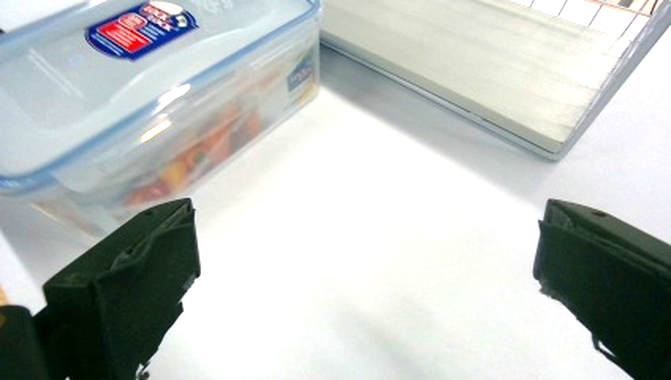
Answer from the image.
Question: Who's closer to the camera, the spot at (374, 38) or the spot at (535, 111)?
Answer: The spot at (535, 111)

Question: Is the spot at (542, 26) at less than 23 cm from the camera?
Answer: No

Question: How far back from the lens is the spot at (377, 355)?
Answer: 16.0 cm

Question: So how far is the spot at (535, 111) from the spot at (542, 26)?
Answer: 11.1 cm

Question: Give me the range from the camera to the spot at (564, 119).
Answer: 22.3 cm

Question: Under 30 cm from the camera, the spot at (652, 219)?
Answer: Yes

